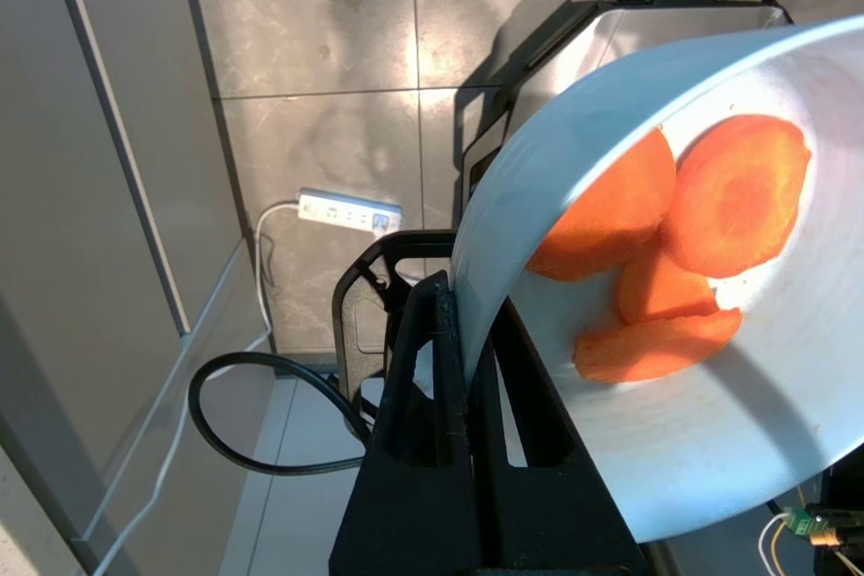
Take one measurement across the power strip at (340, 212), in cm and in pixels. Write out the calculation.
Physical size ≈ 21.2 cm
Endpoints: (298, 204), (402, 224)
Size in pixels = √((402 - 298)² + (224 - 204)²) = 106 px
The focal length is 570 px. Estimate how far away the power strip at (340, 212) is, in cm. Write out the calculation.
Distance from the camera = focal length × physical size / size in pixels = 570 × 21.2 / 106 = 114.0 cm
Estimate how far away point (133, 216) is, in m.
0.69
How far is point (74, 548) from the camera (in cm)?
54.1
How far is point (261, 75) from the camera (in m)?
1.03
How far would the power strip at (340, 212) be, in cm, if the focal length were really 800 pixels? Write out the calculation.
Distance from the camera = focal length × physical size / size in pixels = 800 × 21.2 / 106 = 160.0 cm
